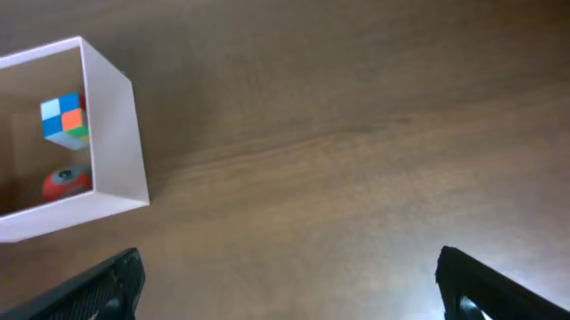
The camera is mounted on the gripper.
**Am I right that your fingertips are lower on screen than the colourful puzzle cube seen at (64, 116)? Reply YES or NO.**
YES

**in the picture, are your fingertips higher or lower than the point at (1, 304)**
Higher

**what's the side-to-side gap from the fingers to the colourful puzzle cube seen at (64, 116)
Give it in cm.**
Left by 27.4 centimetres

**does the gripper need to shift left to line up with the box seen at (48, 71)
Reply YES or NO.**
YES

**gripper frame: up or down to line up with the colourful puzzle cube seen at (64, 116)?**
Down

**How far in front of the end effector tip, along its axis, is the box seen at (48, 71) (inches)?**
11.7 inches

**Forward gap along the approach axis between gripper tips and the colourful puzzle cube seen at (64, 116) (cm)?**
27.3 centimetres

